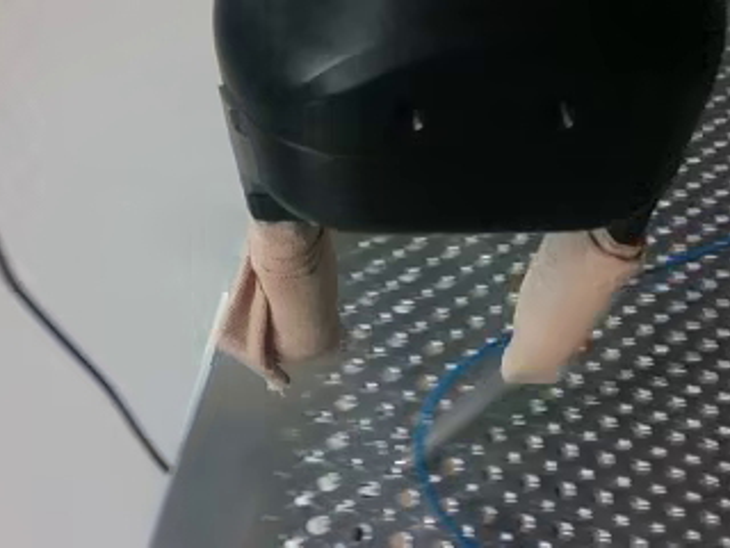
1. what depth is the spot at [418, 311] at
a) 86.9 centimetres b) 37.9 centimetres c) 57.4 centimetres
b
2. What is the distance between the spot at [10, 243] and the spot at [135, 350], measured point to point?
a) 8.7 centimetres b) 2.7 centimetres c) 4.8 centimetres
a
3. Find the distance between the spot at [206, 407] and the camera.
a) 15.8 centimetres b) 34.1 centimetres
b
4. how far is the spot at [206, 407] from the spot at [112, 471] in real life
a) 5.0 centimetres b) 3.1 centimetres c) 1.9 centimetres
a
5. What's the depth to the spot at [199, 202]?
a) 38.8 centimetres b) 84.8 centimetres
a
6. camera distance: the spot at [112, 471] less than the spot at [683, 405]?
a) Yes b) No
a
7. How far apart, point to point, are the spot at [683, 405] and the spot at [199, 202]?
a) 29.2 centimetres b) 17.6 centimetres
a
